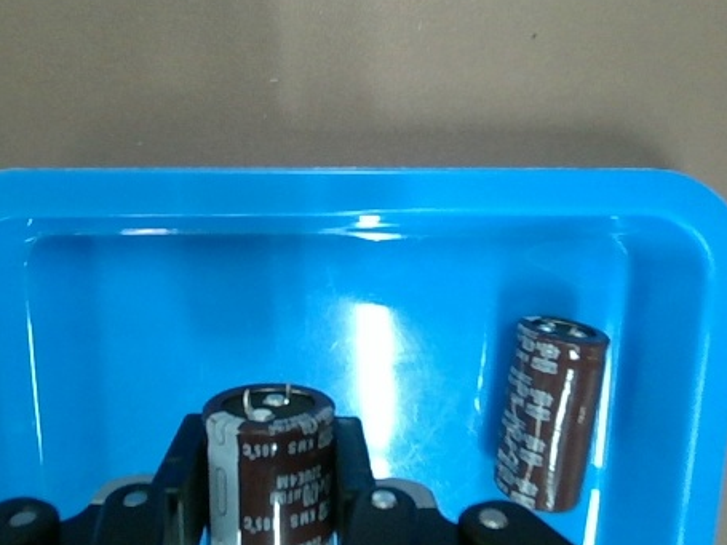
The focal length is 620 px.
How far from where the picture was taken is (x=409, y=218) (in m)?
0.189

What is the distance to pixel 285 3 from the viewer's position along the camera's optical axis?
7.84 inches

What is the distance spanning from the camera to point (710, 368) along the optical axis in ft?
0.699

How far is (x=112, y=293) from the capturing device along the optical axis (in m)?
0.211

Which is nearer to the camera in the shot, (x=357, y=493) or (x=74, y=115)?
(x=357, y=493)

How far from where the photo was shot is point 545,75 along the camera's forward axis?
0.708 ft

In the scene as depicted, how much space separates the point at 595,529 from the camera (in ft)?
0.851

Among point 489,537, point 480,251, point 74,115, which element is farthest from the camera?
point 480,251

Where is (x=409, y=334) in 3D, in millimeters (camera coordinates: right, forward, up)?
(16, 228, -22)

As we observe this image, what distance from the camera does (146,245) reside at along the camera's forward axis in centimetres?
20.9

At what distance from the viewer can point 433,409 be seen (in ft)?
0.777

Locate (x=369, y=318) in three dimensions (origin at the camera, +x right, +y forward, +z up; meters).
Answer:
(0.002, 0.225, -0.016)

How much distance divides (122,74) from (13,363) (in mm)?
106

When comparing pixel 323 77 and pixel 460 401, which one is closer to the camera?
pixel 323 77

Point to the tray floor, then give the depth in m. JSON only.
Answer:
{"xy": [114, 331], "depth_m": 0.214}

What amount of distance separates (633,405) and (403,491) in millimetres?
138

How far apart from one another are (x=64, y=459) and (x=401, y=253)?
14.5cm

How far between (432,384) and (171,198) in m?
0.118
